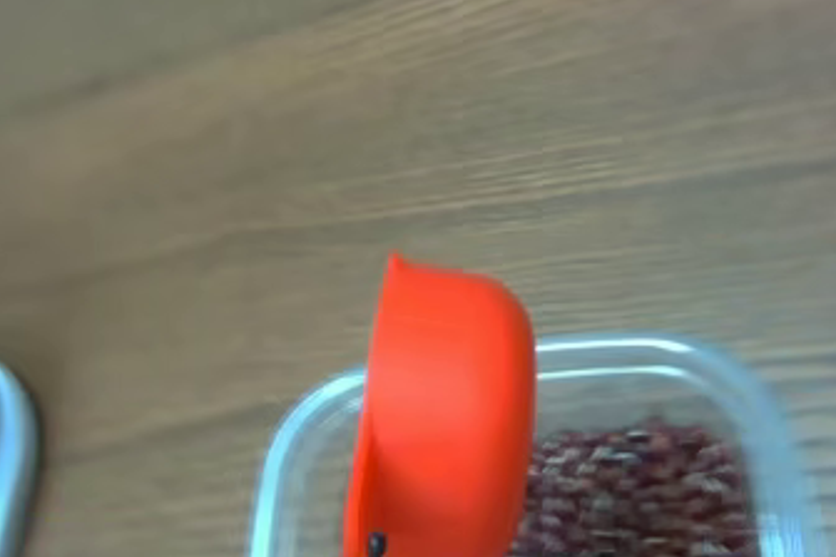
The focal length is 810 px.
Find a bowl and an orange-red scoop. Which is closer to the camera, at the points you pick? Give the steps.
Bowl: at (613, 376), depth: about 24.7 cm
Orange-red scoop: at (446, 401), depth: about 13.5 cm
Comparison: 13.5 < 24.7
Closer: orange-red scoop
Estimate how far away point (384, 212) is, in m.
0.398
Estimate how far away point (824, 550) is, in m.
0.258
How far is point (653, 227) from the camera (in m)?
0.334
